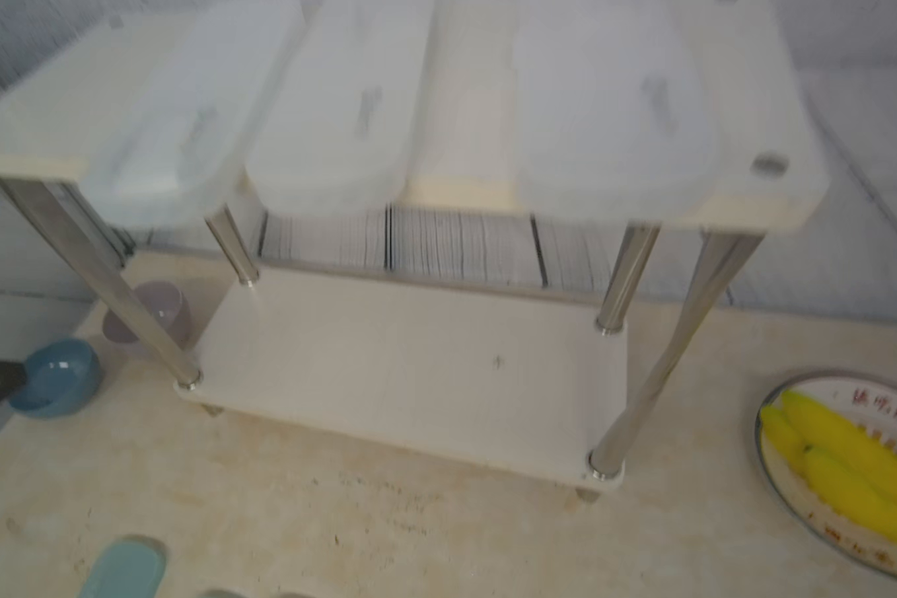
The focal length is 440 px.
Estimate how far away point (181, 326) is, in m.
0.60
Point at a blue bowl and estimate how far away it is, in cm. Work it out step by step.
Location: (65, 373)
Endpoints: (43, 417), (75, 339)
Span in the image = √((75 − 43)² + (417 − 339)²) = 84 px
True span ≈ 12.1 cm
Distance from the camera = focal length × true span ÷ span in the image = 440 × 12.1 ÷ 84 = 63.4 cm
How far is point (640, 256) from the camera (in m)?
0.40
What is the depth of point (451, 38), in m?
0.27
